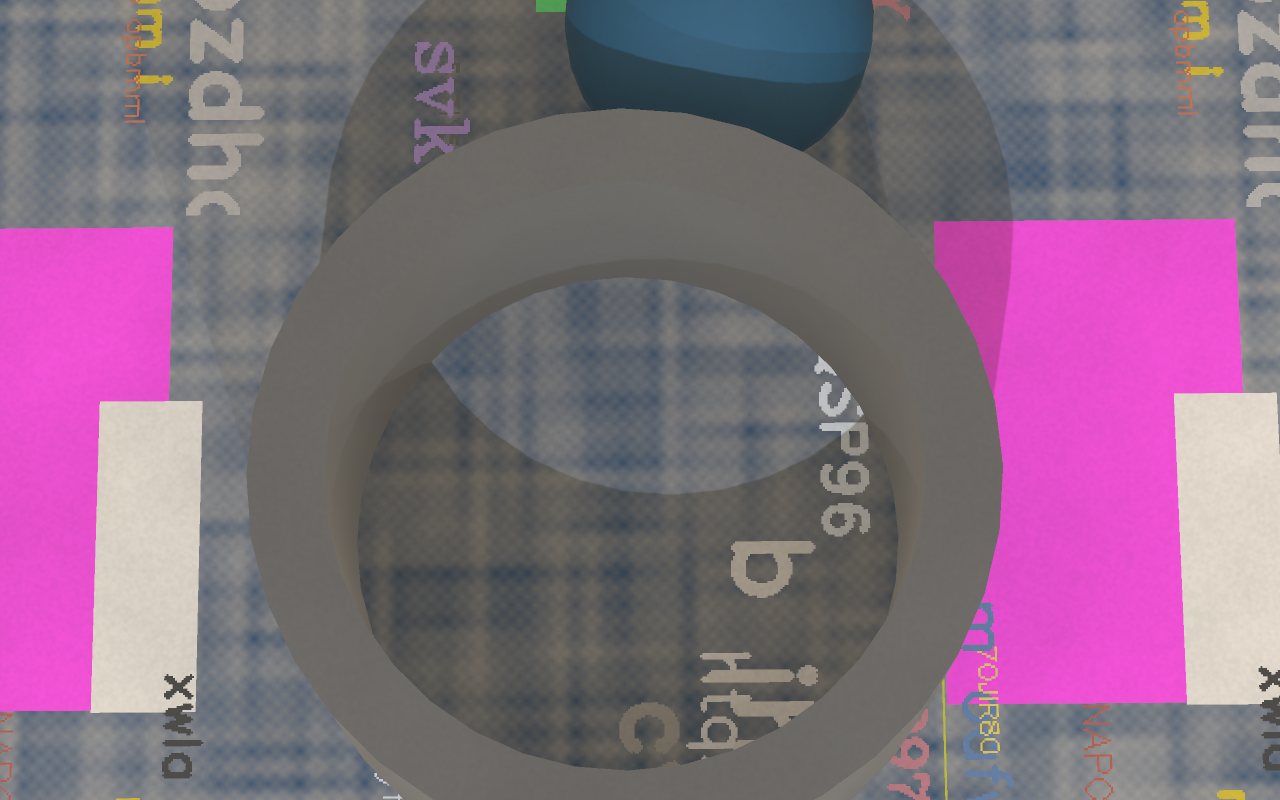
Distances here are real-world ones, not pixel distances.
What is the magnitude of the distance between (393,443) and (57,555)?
0.163ft

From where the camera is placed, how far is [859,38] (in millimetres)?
458

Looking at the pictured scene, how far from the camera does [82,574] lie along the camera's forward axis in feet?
1.549

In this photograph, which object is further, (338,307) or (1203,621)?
(1203,621)

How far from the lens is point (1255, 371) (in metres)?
0.478

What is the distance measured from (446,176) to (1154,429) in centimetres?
11.1

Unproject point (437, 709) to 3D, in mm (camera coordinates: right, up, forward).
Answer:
(-25, -39, 419)

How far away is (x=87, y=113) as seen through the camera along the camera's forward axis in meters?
0.487

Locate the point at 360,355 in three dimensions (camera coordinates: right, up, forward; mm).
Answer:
(-36, 6, 435)

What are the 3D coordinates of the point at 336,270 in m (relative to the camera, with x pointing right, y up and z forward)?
(-0.039, 0.017, 0.432)

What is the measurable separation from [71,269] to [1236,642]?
0.173 metres

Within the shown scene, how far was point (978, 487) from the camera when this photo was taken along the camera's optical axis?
0.425 meters

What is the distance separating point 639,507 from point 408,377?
3.7 centimetres

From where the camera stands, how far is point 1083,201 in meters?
0.483

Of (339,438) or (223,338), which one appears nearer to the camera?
(339,438)

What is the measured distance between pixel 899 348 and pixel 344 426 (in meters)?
0.074

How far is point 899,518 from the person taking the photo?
1.537 ft

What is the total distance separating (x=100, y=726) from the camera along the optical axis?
46.7cm

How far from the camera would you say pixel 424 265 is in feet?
1.428

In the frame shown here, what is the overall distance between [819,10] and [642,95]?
0.026 metres
